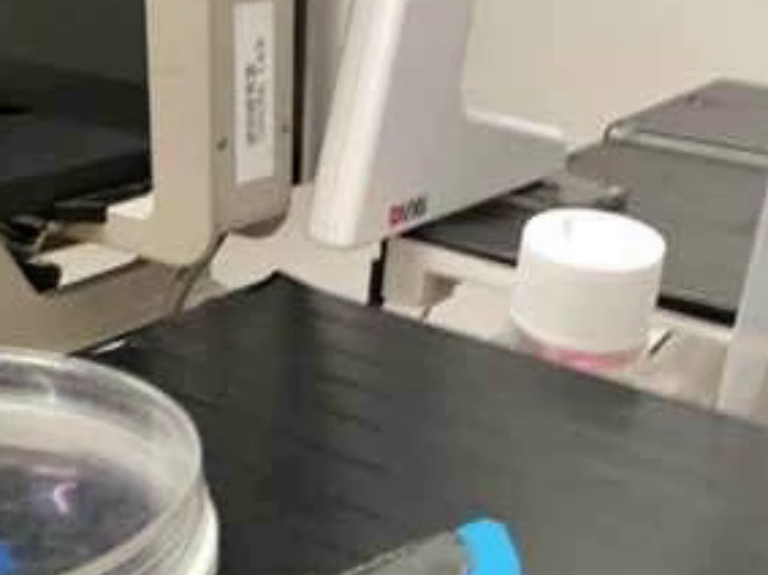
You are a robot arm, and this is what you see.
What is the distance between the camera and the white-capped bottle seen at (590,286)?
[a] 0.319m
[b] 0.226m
a
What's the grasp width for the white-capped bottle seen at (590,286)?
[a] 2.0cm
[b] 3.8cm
b
